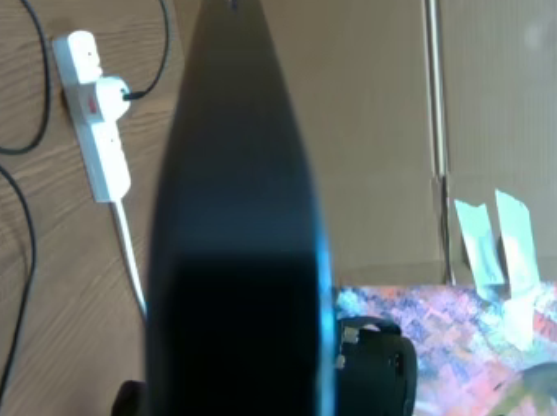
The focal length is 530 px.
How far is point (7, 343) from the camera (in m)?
0.50
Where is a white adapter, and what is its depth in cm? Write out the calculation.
Location: (97, 103)
Edges: (79, 32), (124, 192)
Apparent size = √((124 − 79)² + (192 − 32)²) = 166 px
Real size ≈ 20.2 cm
Distance = focal length × real size / apparent size = 530 × 20.2 / 166 = 64.5 cm
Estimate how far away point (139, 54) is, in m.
0.81
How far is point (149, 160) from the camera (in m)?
0.82
